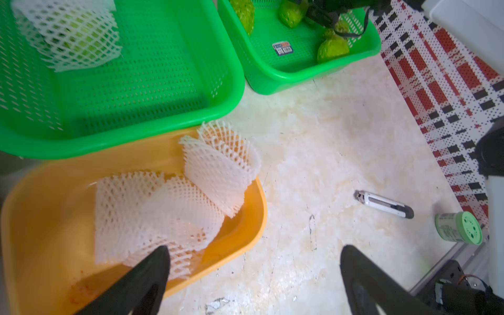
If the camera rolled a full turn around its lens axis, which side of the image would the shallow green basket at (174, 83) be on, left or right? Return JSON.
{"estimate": "left"}
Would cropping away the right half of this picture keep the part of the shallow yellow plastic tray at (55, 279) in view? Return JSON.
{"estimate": "yes"}
